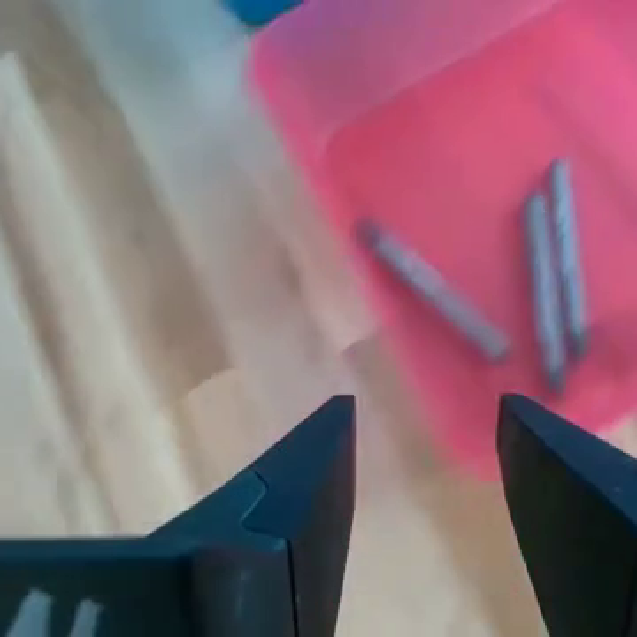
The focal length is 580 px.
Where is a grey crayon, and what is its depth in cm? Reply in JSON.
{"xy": [393, 253], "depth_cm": 26.0}
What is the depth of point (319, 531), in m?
0.067
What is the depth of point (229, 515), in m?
0.061
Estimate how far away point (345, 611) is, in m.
0.232
